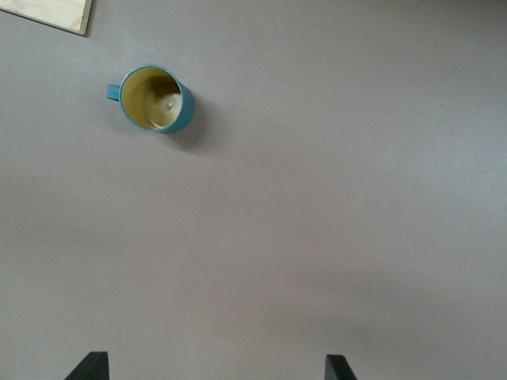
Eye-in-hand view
Which half of the photo, left or right, would you crop off to get rid of the cup? -> Left
Is the wooden cutting board located at (61, 12) neither left of the centre nor in the exact middle of the photo? -> No
